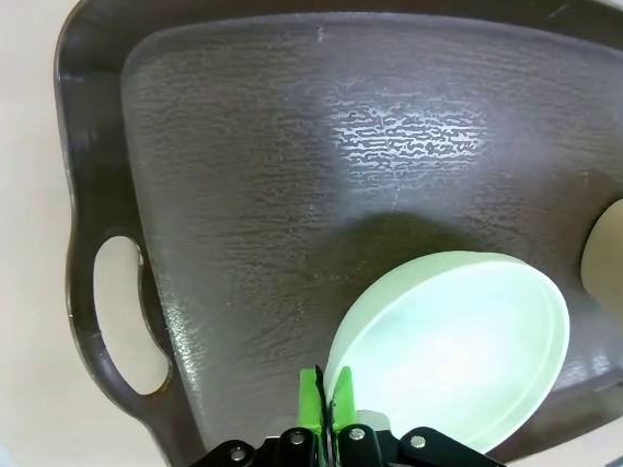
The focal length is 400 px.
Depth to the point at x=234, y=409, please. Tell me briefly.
It's roughly 8.1in from the lens.
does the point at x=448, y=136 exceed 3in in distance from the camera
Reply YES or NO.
YES
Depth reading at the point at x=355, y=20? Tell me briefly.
Roughly 5.8in from the viewpoint.
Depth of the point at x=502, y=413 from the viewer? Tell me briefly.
The point at x=502, y=413 sits about 6.9in away.
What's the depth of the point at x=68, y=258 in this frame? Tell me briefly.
Roughly 6.2in from the viewpoint.
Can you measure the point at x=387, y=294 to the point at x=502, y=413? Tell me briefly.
About 3.9in, straight-line.
